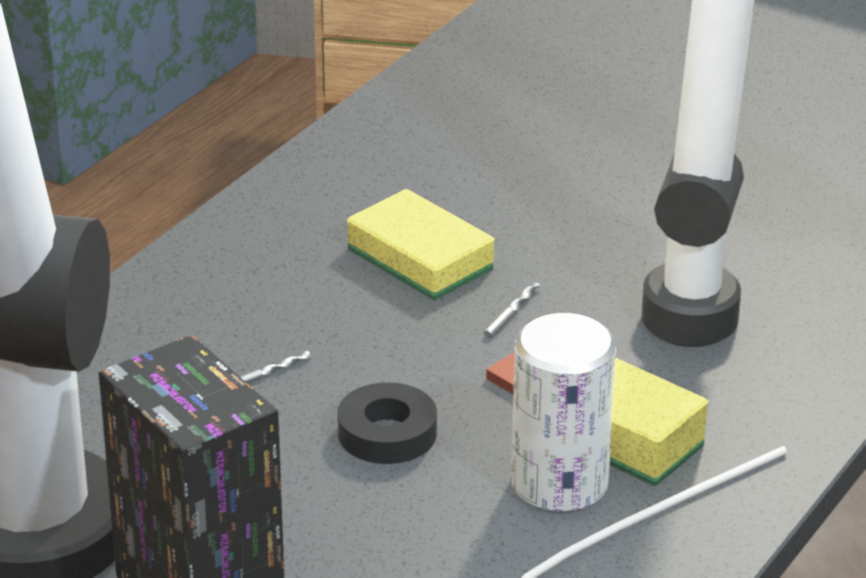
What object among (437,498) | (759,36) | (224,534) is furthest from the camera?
(759,36)

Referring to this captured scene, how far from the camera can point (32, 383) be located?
1526 millimetres

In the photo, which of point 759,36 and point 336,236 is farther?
point 759,36

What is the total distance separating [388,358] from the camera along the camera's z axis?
1.807 metres

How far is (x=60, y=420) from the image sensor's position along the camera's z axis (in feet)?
5.101

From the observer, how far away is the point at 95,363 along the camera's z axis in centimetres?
180.0

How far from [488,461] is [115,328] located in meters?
0.316

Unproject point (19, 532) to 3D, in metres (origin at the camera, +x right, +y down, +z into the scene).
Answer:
(-0.265, 0.156, 1.587)

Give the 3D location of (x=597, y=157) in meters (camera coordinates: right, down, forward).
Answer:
(0.136, -0.108, 2.044)

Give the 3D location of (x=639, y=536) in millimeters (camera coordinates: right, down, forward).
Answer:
(137, 164, 1641)

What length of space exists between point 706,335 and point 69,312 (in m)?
0.533

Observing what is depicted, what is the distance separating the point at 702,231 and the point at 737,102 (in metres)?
0.099

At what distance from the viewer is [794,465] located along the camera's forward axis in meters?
1.705

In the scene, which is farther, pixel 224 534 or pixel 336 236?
pixel 336 236

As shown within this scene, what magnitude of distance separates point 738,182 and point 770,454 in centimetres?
20.6

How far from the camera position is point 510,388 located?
5.809ft

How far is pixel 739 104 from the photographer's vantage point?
1.731 m

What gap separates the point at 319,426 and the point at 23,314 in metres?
0.319

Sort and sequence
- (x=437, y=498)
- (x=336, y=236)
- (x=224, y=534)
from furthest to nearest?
(x=336, y=236), (x=437, y=498), (x=224, y=534)

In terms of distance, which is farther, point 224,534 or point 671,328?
point 671,328

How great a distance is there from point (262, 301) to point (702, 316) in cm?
33.2

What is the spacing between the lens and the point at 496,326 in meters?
1.830

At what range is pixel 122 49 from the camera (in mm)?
3786
